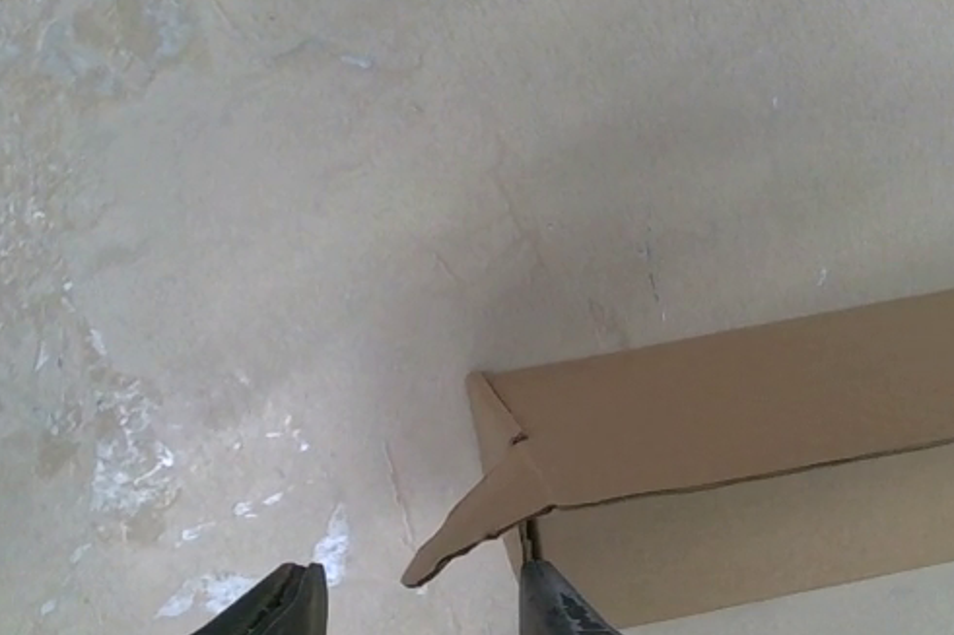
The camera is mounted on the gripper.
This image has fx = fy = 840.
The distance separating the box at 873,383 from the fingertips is twelve centimetres.
